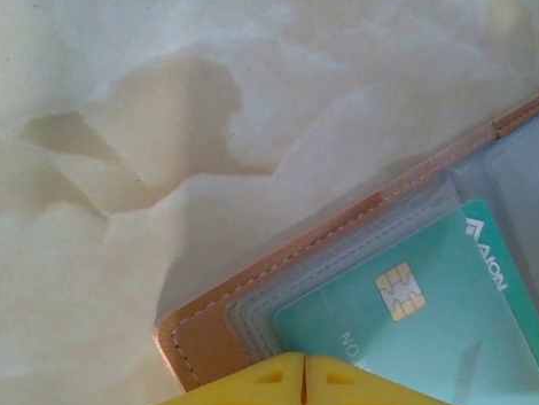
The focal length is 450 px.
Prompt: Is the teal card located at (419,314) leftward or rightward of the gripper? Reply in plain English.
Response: To bring the tool in line with the teal card located at (419,314), nudge it right.

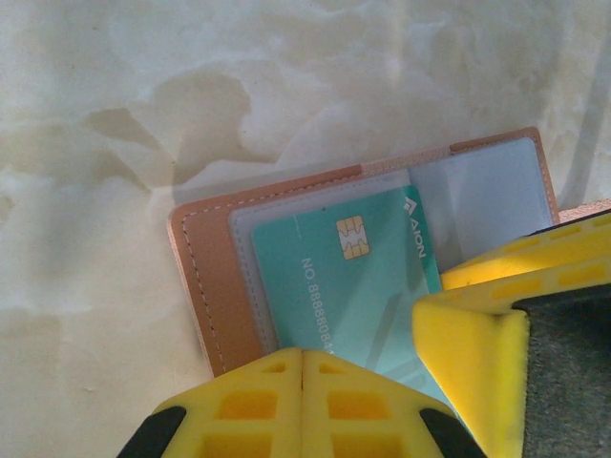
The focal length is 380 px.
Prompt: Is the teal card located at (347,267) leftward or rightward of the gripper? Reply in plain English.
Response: To bring the tool in line with the teal card located at (347,267), nudge it right.

